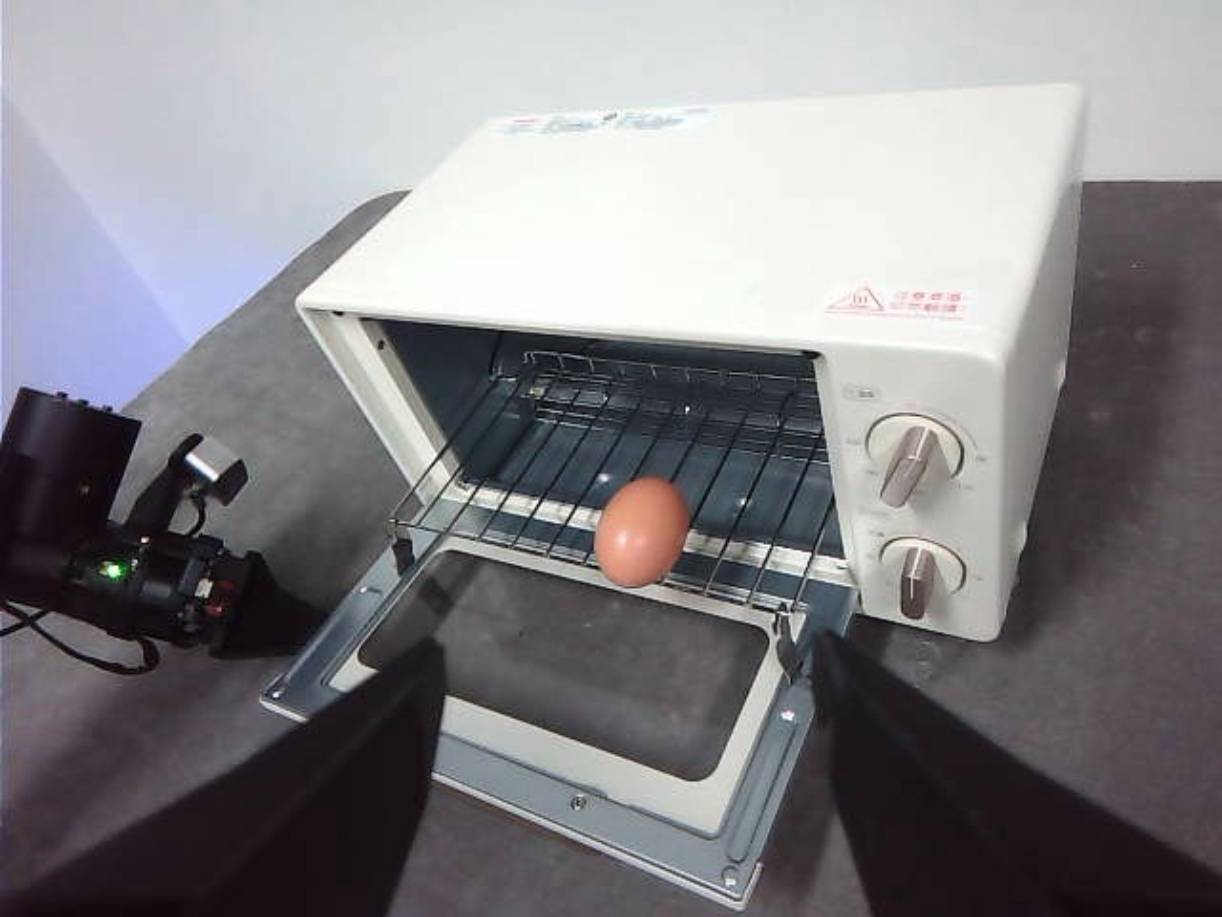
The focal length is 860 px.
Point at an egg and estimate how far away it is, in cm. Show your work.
Location: (644, 530)
Edges: (616, 584), (667, 481)
Size in the image = √((667 - 616)² + (584 - 481)²) = 115 px
Actual size ≈ 6.0 cm
Distance = focal length × actual size / size in the image = 860 × 6.0 / 115 = 44.9 cm
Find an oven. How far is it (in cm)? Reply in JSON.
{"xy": [764, 213], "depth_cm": 39.6}
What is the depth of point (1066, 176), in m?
0.36
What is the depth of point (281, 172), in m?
1.13
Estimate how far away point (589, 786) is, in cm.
42.6
